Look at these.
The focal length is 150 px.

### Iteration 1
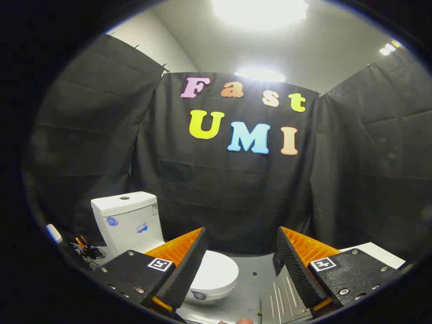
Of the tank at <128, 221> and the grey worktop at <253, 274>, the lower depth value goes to the tank.

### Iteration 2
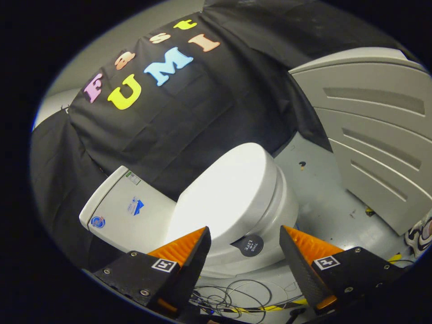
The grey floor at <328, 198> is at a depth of 0.44 m.

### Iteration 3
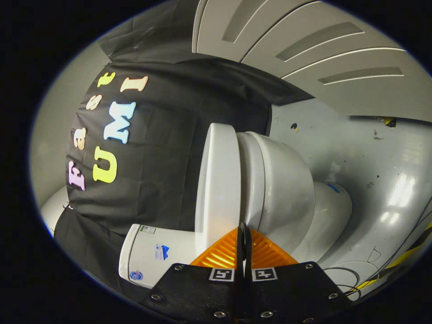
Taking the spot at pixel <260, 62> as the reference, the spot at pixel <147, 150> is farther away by 0.78 m.
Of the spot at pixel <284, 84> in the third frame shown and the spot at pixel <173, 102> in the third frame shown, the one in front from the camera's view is the spot at pixel <284, 84> in the third frame shown.
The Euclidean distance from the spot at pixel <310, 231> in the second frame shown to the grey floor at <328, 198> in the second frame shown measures 0.17 m.
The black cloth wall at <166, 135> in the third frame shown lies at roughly 1.00 m from the camera.
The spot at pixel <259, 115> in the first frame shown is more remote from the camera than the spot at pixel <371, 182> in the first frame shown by 0.84 m.
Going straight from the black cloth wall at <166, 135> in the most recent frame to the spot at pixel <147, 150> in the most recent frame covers 0.19 m.
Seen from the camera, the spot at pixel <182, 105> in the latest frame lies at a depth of 0.98 m.
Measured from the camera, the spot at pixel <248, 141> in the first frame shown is 1.26 m away.
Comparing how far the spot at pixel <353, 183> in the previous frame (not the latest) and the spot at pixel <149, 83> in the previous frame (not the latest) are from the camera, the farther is the spot at pixel <149, 83> in the previous frame (not the latest).
